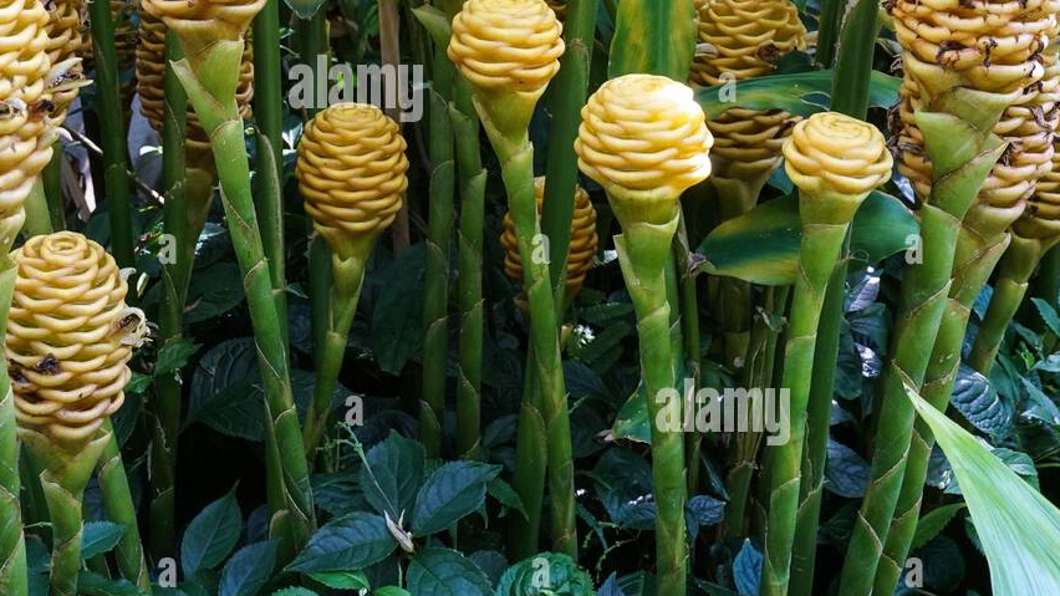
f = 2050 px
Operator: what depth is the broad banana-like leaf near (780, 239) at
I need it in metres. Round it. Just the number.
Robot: 1.3
